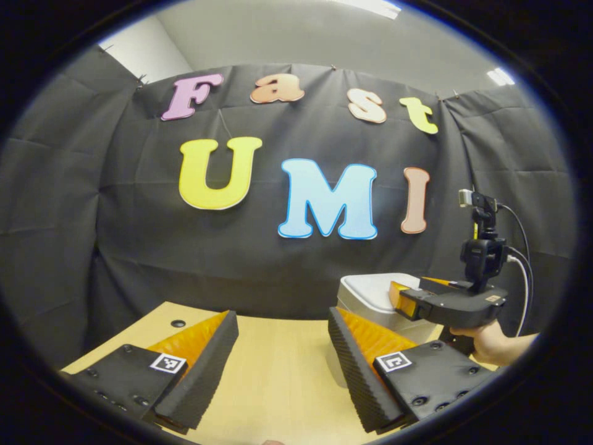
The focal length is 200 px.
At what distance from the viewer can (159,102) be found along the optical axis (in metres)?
0.631

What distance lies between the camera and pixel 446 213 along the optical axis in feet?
2.447

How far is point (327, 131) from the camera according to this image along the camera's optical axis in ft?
2.293

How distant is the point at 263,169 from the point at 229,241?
1.061 feet

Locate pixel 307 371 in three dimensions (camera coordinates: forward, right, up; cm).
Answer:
(39.1, 4.4, -45.4)

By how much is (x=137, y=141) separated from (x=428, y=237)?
1416 millimetres

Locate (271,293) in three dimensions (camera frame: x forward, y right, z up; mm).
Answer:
(702, -91, -305)

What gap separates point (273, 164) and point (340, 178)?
25.5cm

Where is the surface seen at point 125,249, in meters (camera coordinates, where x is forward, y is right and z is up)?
(0.614, -0.737, -0.127)

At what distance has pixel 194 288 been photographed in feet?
2.180

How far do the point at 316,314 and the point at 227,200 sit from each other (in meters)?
0.616

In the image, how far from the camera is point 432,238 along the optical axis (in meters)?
0.740

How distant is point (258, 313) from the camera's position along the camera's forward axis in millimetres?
697

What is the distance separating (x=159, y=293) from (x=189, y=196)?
1.632ft

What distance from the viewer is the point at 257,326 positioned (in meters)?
0.628

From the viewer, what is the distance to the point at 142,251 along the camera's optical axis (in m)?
0.631

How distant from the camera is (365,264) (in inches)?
27.62

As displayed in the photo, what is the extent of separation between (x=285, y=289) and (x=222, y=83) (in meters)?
1.091
